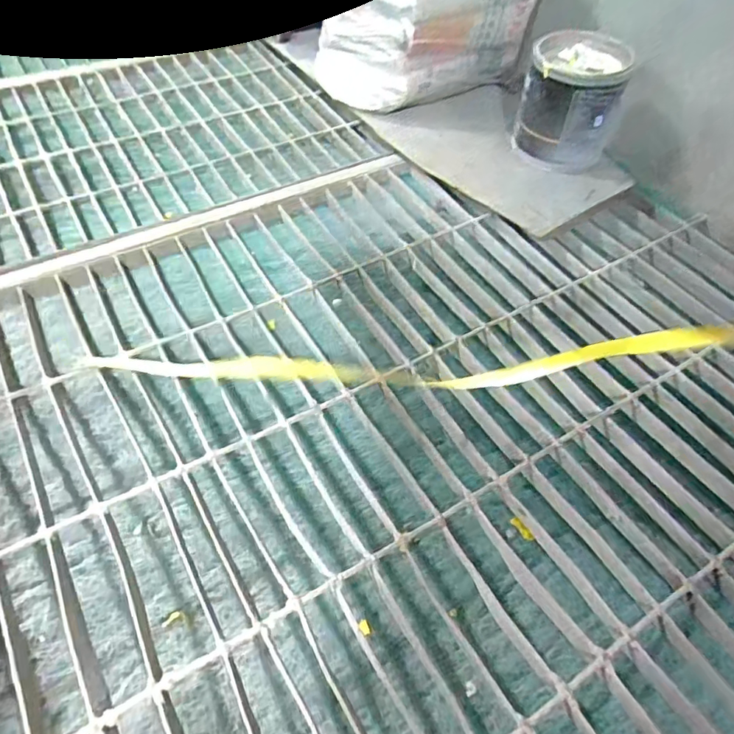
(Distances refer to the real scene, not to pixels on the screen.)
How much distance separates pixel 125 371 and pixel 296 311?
23.9 centimetres

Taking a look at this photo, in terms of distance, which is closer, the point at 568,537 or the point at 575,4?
the point at 568,537

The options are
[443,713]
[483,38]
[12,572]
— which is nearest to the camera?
[443,713]

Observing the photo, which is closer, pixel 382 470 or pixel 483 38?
pixel 382 470

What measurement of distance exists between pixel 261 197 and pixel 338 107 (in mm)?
296

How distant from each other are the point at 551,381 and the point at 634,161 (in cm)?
47.8

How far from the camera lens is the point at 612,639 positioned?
1.739 ft

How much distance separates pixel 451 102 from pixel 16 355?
786 mm

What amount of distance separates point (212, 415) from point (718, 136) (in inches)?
35.42

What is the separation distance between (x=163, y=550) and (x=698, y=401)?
67.0 centimetres

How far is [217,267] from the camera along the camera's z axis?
77.1cm

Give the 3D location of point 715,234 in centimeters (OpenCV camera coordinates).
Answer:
(58.2, -22.1, 89.4)

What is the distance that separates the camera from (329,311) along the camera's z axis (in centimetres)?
74.5

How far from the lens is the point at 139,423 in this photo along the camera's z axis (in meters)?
0.653

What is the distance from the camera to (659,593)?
1.827 ft

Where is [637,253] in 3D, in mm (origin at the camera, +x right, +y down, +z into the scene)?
(413, -174, 816)

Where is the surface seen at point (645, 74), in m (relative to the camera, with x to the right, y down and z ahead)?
(0.444, -0.465, 0.852)

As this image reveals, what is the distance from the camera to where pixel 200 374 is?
2.186 feet

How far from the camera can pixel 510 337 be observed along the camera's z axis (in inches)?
29.14

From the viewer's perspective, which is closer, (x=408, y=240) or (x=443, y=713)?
(x=443, y=713)

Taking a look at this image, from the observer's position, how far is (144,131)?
945 millimetres

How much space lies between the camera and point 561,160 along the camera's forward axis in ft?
2.698

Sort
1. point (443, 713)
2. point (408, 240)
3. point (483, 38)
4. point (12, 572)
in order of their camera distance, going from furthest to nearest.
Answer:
point (483, 38)
point (408, 240)
point (12, 572)
point (443, 713)
